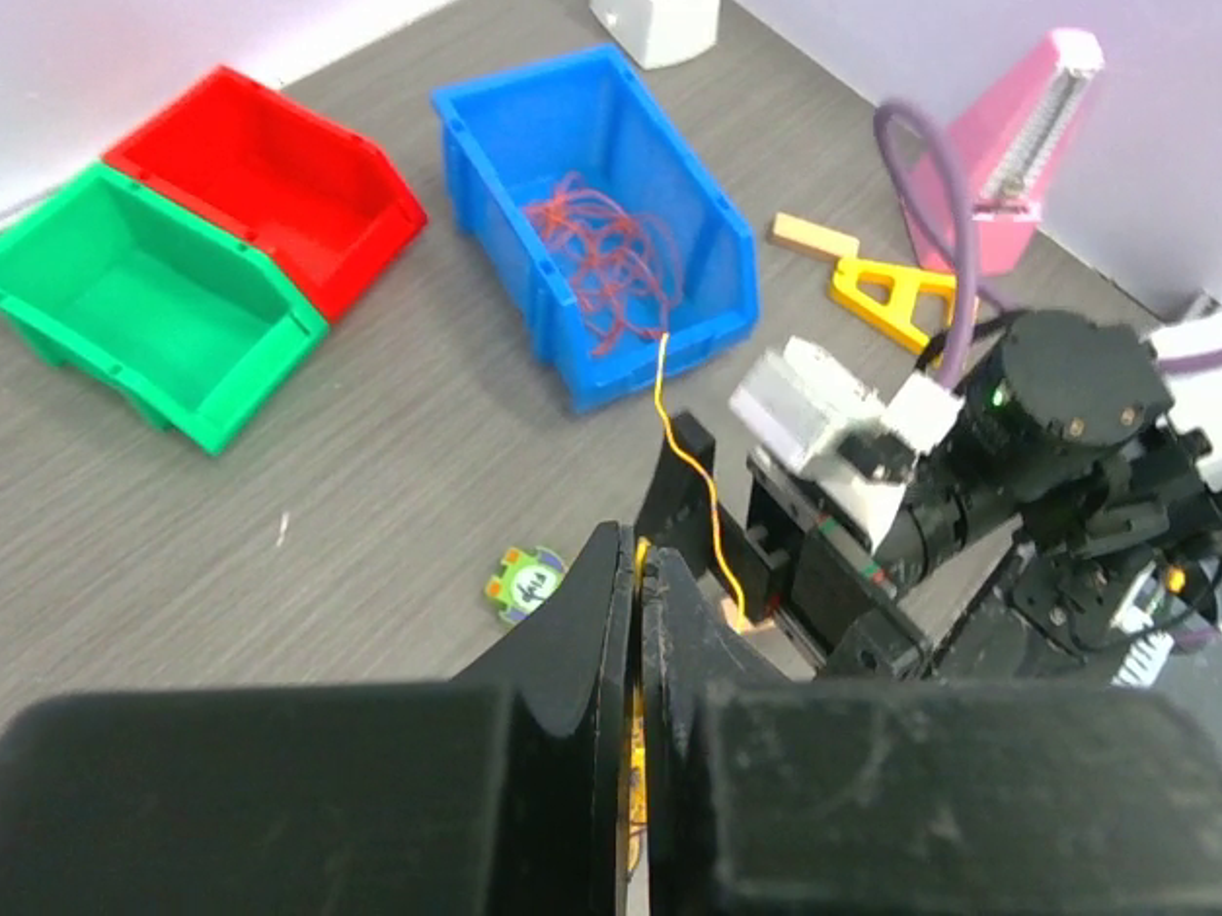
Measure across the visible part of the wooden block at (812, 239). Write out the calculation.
True size ≈ 7.9 cm
Edges: (771, 226), (858, 255)
Size in the image = √((858 - 771)² + (255 - 226)²) = 92 px
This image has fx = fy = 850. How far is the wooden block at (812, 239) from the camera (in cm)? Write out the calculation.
Distance from the camera = focal length · true size / size in the image = 850 · 7.9 / 92 = 73.0 cm
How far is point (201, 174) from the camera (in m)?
0.64
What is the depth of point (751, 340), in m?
0.69
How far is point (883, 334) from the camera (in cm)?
71.1
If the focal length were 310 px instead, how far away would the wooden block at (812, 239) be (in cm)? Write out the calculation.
Distance from the camera = focal length · true size / size in the image = 310 · 7.9 / 92 = 26.6 cm
